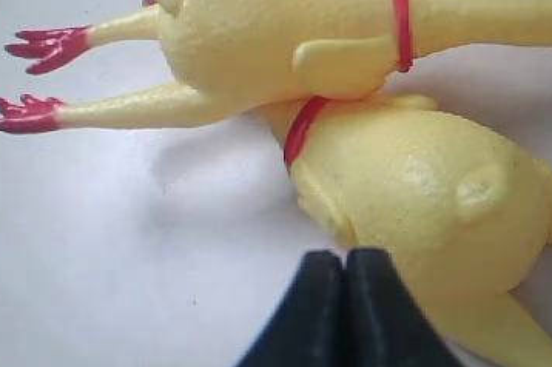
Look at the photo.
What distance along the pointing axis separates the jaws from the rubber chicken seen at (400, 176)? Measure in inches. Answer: 7.2 in from the fingertips.
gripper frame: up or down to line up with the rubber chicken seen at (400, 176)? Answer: Move the gripper down.
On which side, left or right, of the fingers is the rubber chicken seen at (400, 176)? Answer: That's right.
